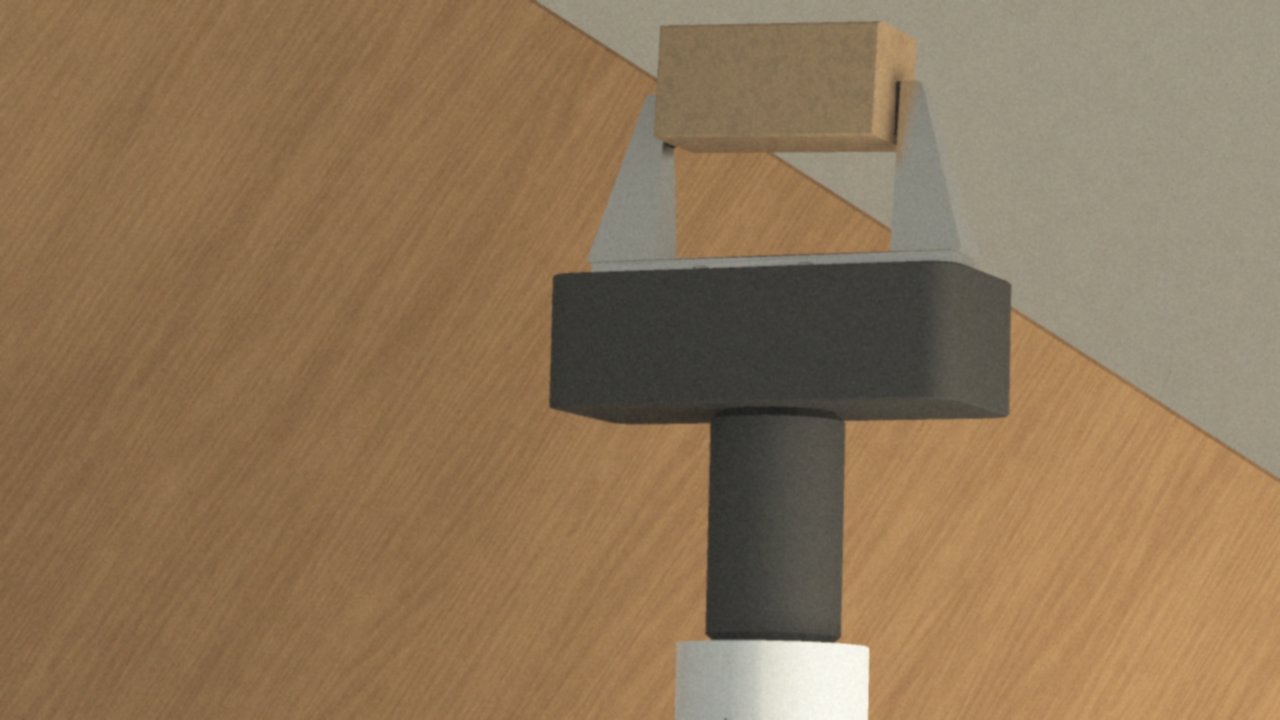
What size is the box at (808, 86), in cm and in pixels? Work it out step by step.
Real span ~ 7.4 cm
Opposite edges: (657, 88), (895, 86)
Span in pixels = sqrt((895 - 657)**2 + (88 - 86)**2) = 238 px
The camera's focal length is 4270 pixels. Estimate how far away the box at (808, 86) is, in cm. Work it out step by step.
Distance = focal length * real span / span in pixels = 4270 * 7.4 / 238 = 132.8 cm
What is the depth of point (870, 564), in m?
1.50
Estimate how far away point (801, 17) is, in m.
2.46
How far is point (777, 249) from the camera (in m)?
1.52
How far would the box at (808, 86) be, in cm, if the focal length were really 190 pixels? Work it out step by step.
Distance = focal length * real span / span in pixels = 190 * 7.4 / 238 = 5.9 cm
